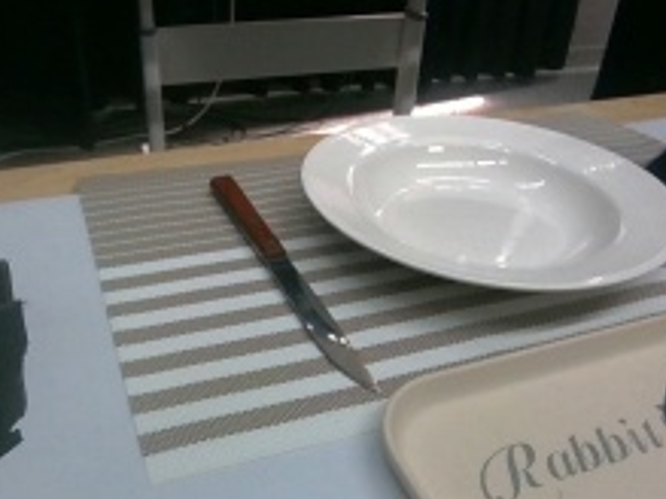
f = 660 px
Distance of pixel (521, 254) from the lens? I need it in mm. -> 384
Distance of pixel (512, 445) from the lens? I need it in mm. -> 266
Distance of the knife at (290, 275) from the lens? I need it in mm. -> 351
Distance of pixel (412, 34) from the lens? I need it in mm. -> 1863
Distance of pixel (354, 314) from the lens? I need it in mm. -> 334
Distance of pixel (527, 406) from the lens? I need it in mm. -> 285
